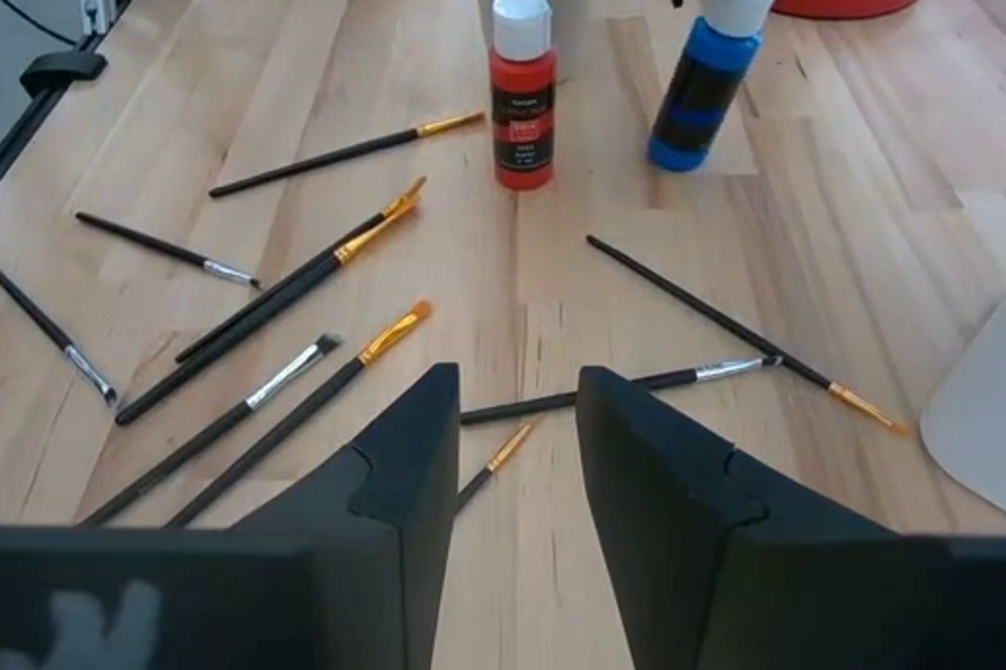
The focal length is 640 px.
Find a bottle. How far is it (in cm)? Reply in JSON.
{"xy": [523, 55], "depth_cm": 29.7}
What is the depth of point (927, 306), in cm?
28.9
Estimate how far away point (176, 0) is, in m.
0.535
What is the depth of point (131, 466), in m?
0.272
